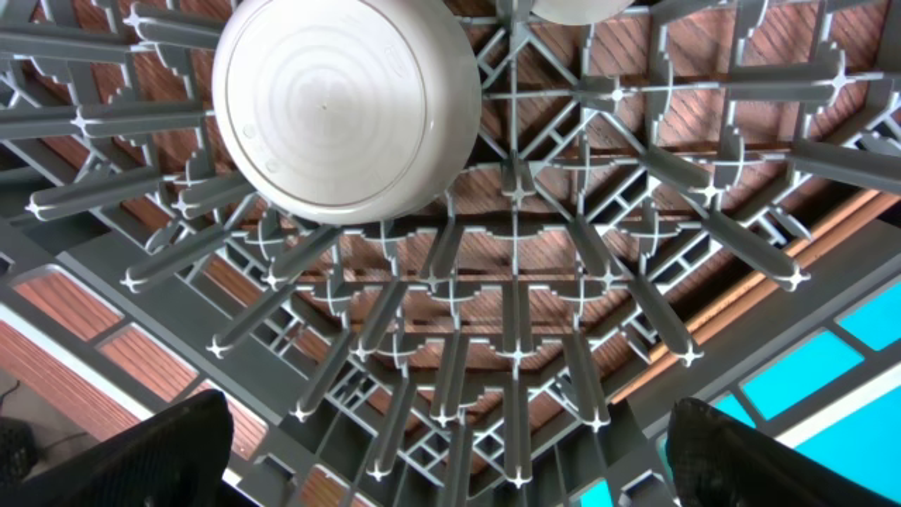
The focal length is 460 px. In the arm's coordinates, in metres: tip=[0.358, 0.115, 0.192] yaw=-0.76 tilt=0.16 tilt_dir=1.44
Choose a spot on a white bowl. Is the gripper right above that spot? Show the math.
White bowl: pixel (348, 86)
Where the gripper would land: (481, 209)
Gap right in the image ≈ -0.049 m
Gap up in the image ≈ 0.066 m
Image right, in the arm's axes = (cos(yaw), sin(yaw)) = (cos(-0.76), sin(-0.76)) = (0.725, -0.689)
Image up, in the arm's axes = (-sin(yaw), cos(yaw)) = (0.689, 0.725)
Move = gap right × image right + gap up × image up = -0.049 × (0.725, -0.689) + 0.066 × (0.689, 0.725) = (0.010, 0.082) m
New position = tip + move = (0.358, 0.115) + (0.010, 0.082) = (0.368, 0.197) m
Distance to move = √(0.010² + 0.082²) = 0.083 m
Lined up (within 0.02 m)? 0.083 ≥ 0.02, so no
